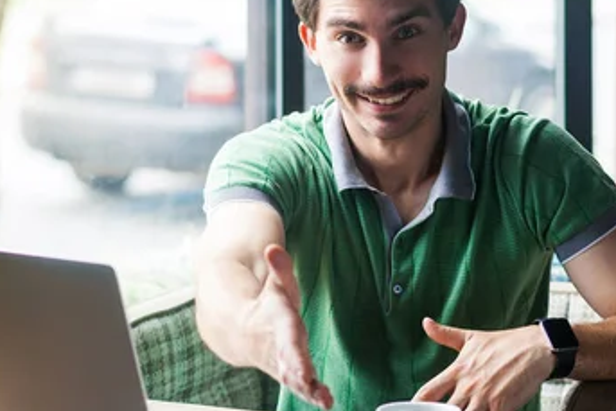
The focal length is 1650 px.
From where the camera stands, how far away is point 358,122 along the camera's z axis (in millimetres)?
2388

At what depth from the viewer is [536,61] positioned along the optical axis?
445 cm

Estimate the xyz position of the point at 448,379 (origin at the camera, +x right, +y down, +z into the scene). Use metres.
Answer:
(0.16, 0.20, 1.93)

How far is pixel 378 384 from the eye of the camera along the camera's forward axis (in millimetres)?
2325

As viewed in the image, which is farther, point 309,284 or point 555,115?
point 555,115

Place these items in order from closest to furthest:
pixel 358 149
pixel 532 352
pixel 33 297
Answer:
pixel 33 297 < pixel 532 352 < pixel 358 149

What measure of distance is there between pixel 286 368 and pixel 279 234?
48 centimetres

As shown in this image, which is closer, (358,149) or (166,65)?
(358,149)

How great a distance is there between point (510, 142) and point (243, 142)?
388 millimetres

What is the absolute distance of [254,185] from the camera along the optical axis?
7.57 feet

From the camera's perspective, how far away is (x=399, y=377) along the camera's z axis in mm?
2320

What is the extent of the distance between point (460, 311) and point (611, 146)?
2.42 metres

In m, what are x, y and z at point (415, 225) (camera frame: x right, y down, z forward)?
(0.15, 0.03, 2.33)

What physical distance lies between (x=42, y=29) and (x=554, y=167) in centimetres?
88

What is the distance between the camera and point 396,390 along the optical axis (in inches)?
91.1

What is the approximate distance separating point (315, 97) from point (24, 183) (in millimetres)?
969

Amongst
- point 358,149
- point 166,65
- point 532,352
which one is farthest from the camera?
point 166,65

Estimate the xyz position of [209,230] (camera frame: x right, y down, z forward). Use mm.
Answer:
(-136, 35, 2267)

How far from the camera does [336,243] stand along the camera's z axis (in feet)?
7.78

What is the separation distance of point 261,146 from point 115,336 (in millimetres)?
933

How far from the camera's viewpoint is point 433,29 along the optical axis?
7.89ft

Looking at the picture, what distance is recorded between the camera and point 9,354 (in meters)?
1.59

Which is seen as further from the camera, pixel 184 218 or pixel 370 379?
pixel 184 218
